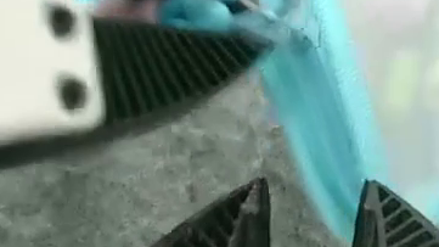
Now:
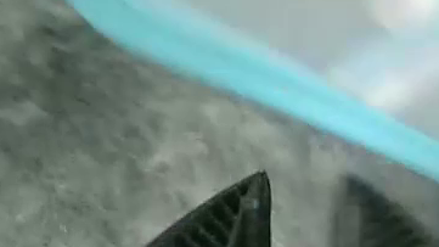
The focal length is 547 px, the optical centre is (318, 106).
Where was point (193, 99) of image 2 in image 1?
[184, 216]
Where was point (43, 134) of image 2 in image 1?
[46, 246]
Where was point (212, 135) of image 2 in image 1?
out of view
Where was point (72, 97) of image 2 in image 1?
[76, 213]
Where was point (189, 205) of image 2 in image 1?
out of view
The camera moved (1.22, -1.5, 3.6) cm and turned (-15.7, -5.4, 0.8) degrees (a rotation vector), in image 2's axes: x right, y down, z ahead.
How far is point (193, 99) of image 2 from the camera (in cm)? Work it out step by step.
Same point in image 1: (184, 216)
Lens distortion: small
Corrected for the turn = (184, 216) rotated by (15.7, 5.4, -0.8) degrees = (240, 65)
Shift in x = 240 - 193 = 47 px
Pixels from centre = 240 - 318 = -78 px
Depth = (focal length · move right - pixels from centre · move ahead) / shift = (547 · 1.22 - (-78) · 3.6) / 47 = (667.34 - (-280.8)) / 47 = 948.14 / 47 = 20.2 cm
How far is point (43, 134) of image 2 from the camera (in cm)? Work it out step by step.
Same point in image 1: (46, 246)
Lens distortion: small
Corrected for the turn = (46, 246) rotated by (15.7, 5.4, -0.8) degrees = (116, 94)
Shift in x = 116 - 43 = 73 px
Pixels from centre = 116 - 318 = -202 px
Depth = (focal length · move right - pixels from centre · move ahead) / shift = (547 · 1.22 - (-202) · 3.6) / 73 = (667.34 - (-727.2)) / 73 = 1394.54 / 73 = 19.1 cm
